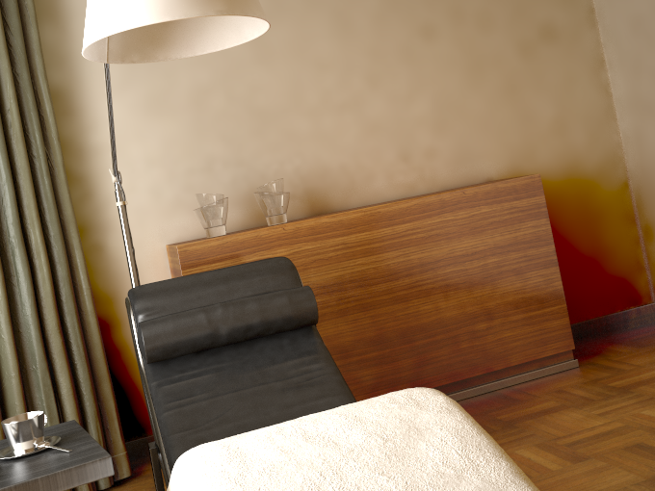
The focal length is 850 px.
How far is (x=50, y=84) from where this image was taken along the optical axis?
3682 millimetres

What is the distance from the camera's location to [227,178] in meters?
3.90

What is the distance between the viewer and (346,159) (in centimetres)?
407

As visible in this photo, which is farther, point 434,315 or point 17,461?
point 434,315

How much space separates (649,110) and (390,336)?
182cm

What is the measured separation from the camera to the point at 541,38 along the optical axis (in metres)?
4.37

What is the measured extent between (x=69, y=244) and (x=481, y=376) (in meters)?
1.85

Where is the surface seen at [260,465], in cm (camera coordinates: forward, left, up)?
(171, 13, -42)

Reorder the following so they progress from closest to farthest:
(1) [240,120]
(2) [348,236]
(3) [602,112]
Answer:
(2) [348,236] < (1) [240,120] < (3) [602,112]

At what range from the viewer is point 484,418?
3.44 m

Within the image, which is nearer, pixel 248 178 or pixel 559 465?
pixel 559 465

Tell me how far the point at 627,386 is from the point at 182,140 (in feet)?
7.12

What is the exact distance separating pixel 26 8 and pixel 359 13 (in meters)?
1.55

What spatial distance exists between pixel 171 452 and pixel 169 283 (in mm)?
664

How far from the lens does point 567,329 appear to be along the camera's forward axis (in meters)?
3.90

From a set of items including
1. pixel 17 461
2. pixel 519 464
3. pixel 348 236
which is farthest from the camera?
pixel 348 236

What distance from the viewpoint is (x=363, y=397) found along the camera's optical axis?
3629 mm

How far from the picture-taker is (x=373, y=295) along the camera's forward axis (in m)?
3.64

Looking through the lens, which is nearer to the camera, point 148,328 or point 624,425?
point 148,328

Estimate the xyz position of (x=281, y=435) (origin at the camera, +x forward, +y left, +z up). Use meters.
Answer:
(1.81, 0.09, -0.39)

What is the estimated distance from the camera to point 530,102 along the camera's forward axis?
14.3 feet

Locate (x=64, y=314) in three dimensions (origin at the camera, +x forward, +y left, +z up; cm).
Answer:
(341, 104, -27)

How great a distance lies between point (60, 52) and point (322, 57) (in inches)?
47.3
